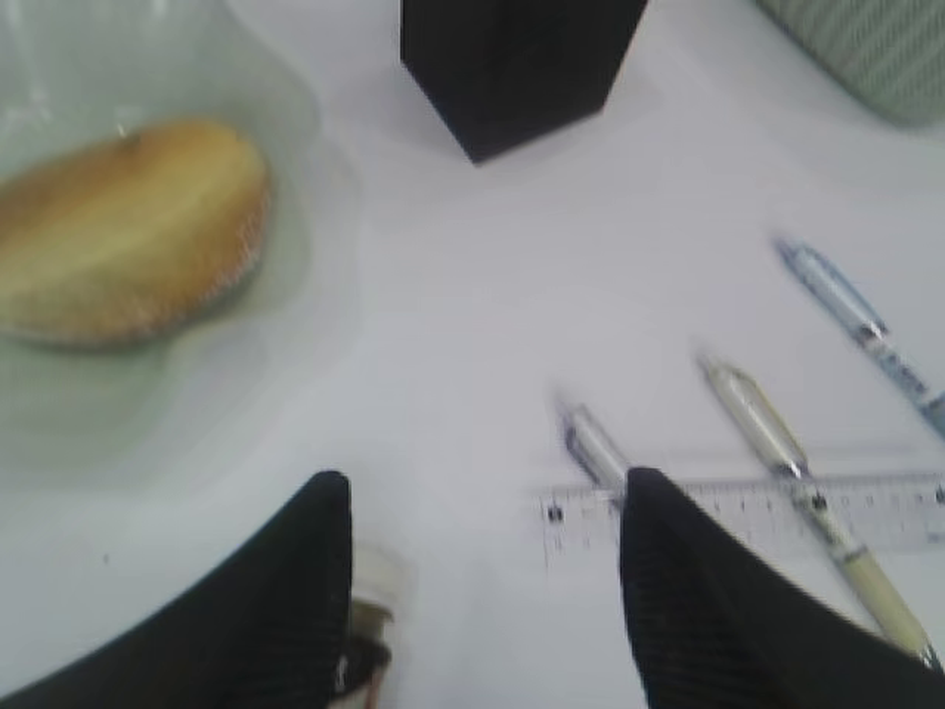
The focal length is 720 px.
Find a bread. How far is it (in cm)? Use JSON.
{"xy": [133, 229], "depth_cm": 22.1}
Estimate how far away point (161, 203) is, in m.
0.222
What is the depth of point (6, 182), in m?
0.236
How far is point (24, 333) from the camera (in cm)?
23.9
